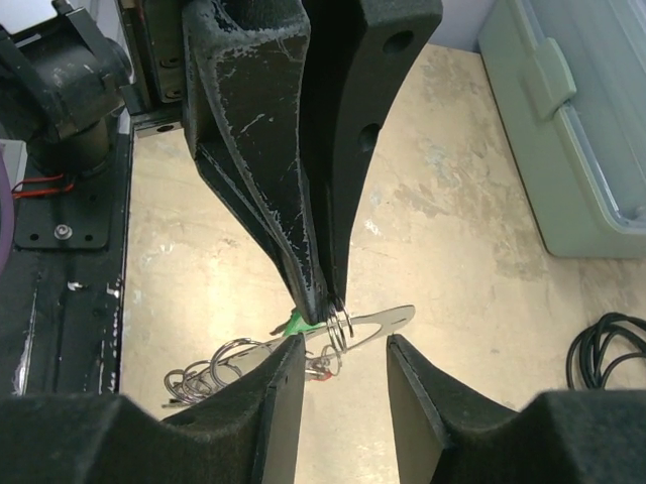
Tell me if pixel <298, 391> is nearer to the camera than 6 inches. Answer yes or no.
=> Yes
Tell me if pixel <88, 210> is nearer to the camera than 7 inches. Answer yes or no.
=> No
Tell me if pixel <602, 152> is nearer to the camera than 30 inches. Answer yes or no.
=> Yes
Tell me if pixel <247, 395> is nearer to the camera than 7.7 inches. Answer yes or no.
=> Yes
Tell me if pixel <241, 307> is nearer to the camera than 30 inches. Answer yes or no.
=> Yes
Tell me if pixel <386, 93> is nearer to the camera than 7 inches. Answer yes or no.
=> Yes
